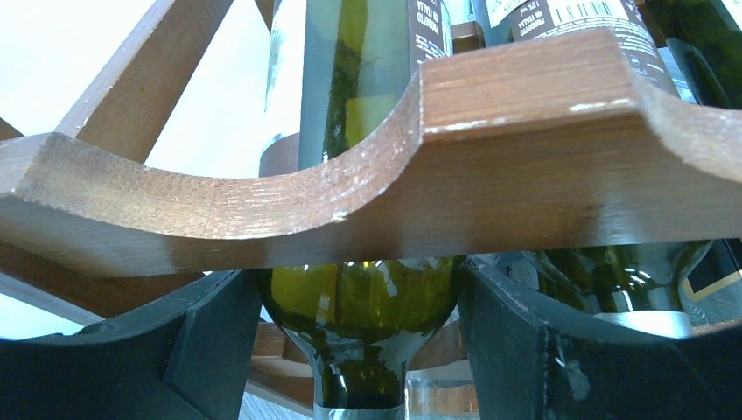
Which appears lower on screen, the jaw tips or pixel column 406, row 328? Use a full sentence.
In the photo, pixel column 406, row 328 appears lower than the jaw tips.
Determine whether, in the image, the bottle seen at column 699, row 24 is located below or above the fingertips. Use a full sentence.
In the image, the bottle seen at column 699, row 24 is above the fingertips.
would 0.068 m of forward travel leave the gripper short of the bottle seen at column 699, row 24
yep
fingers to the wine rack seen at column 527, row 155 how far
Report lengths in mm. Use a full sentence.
The separation between the fingertips and the wine rack seen at column 527, row 155 measures 105 mm.
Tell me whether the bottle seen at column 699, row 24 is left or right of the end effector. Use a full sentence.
Relative to my fingers, the bottle seen at column 699, row 24 is on my right.
